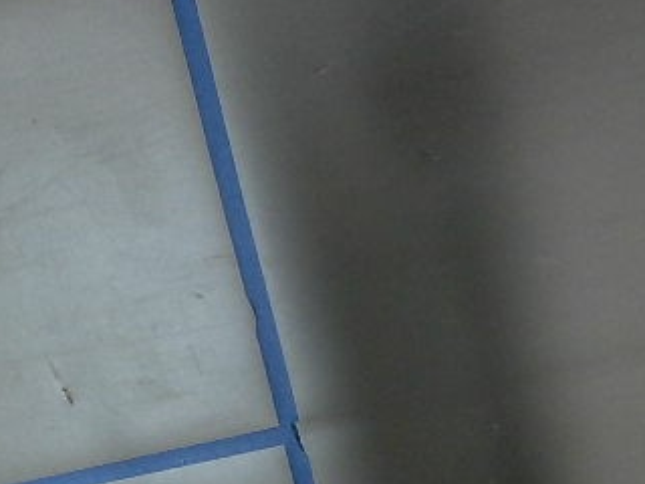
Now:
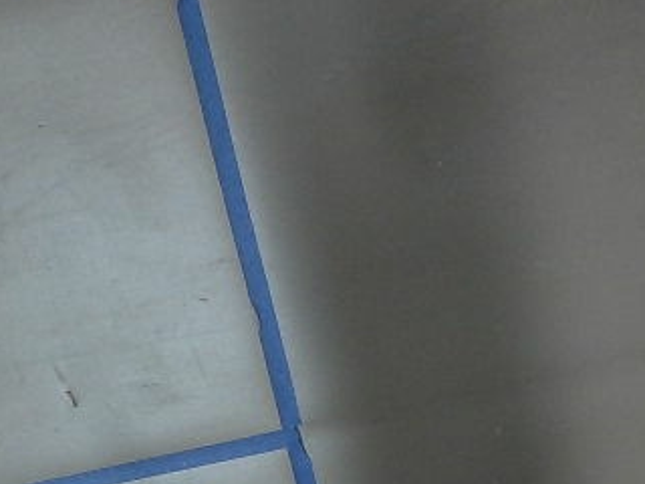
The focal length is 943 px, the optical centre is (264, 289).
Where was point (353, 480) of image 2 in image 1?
[351, 477]
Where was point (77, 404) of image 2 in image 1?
[73, 401]
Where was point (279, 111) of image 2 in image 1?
[275, 106]
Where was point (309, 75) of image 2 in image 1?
[305, 69]
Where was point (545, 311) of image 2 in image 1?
[543, 307]
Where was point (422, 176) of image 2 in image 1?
[419, 171]
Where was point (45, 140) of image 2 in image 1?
[39, 135]
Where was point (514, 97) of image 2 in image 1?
[513, 91]
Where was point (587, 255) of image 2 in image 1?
[586, 250]
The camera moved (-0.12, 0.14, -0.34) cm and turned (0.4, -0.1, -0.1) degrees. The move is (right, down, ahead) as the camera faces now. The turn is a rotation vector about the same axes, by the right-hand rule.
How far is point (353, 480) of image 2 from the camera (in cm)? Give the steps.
Match in image 1: (351, 477)
Lens distortion: small
With the camera's turn undone = (351, 477) rotated by (-0.4, 0.1, 0.1) degrees = (352, 484)
Disparity in y = 484 − 480 = 4 px, too small to triangulate
Estimated depth ≈ 47.2 cm
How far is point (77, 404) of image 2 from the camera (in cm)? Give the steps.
Match in image 1: (73, 401)
Lens distortion: small
With the camera's turn undone = (73, 401) rotated by (-0.4, 0.1, 0.1) degrees = (74, 407)
Disparity in x = 74 − 77 = -3 px, too small to triangulate
Estimated depth ≈ 46.4 cm
